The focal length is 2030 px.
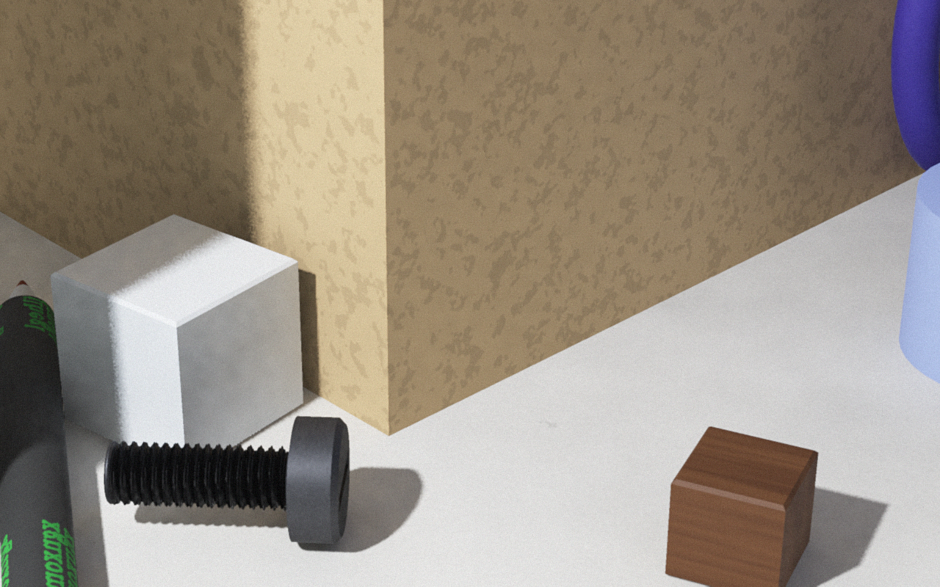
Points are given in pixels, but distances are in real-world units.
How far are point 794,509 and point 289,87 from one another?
0.12 m

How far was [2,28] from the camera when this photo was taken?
0.46m

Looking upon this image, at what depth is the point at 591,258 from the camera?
1.404 ft

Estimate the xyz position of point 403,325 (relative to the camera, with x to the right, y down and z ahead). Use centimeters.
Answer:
(-1.3, 0.6, 39.3)

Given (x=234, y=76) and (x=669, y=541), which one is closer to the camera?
(x=669, y=541)

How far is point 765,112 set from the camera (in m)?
0.46

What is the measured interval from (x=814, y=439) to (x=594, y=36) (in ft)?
0.30

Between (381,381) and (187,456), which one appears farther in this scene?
(381,381)

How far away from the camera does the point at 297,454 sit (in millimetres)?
357

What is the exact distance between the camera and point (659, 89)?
1.392 feet

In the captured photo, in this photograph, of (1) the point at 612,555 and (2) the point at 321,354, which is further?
(2) the point at 321,354

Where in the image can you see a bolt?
[244, 477]

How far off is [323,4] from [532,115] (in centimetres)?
5.1

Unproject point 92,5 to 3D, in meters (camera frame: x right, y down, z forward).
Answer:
(-0.080, -0.061, 0.429)

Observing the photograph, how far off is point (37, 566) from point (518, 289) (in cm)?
12.0

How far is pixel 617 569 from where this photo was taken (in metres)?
0.36

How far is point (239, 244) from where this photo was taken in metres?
0.40

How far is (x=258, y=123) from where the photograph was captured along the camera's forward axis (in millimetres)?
399
